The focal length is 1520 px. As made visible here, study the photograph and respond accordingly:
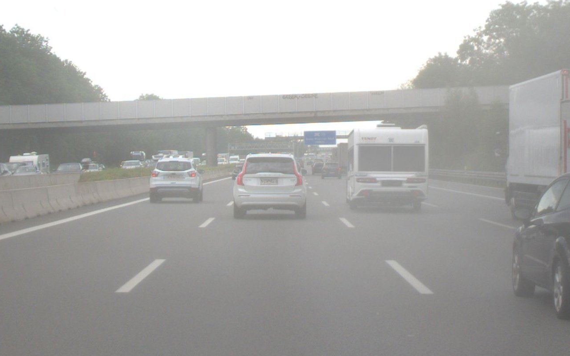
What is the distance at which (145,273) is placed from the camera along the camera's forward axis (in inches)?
836

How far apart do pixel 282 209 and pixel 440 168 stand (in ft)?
25.0

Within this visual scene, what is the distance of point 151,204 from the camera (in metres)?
56.5

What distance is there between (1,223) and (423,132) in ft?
49.2

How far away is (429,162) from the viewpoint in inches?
1755

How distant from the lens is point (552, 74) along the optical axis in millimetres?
32101

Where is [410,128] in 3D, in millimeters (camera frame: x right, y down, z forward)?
(3775, -1484, 45791)

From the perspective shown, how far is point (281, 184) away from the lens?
3831cm

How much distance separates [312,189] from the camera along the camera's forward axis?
3847 centimetres

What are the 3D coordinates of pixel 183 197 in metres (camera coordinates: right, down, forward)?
(-3.63, 0.71, 54.20)

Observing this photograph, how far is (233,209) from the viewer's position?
38486 mm

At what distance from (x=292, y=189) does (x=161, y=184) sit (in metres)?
16.3

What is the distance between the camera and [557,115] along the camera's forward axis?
104 feet

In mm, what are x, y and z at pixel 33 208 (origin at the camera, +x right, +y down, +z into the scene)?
(-6496, 772, 39226)

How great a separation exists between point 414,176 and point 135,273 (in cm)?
2376

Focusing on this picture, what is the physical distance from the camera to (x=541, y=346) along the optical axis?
13.1 meters
